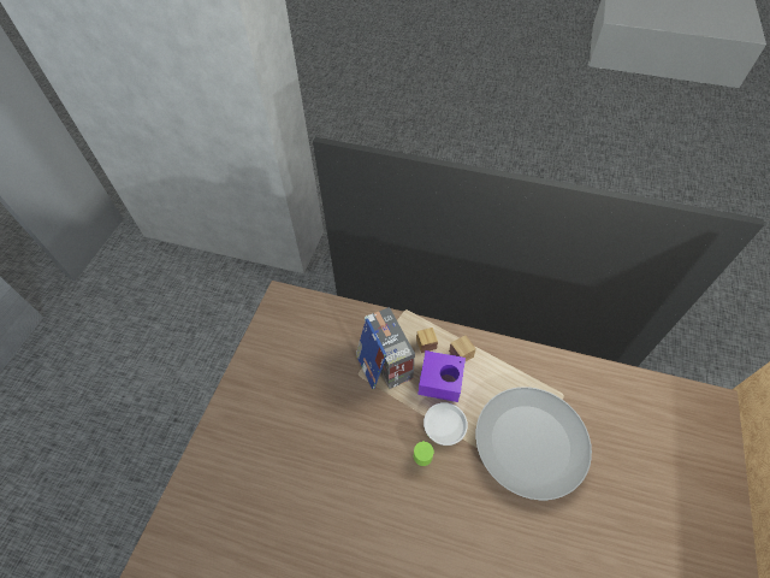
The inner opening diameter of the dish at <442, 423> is 8 cm.
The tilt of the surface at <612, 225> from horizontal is 90 deg.
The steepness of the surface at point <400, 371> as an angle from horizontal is 90 deg.
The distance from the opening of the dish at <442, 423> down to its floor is 1 cm.
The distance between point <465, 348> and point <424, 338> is 9 cm.
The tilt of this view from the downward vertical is 35 deg.
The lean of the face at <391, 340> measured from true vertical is 90 deg.
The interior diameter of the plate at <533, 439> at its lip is 22 cm.
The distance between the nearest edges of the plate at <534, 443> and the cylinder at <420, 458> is 9 cm.
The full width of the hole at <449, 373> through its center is 4 cm.
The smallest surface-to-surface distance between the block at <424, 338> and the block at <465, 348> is 3 cm.
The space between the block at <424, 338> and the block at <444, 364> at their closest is 2 cm.
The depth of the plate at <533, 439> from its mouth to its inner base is 2 cm.
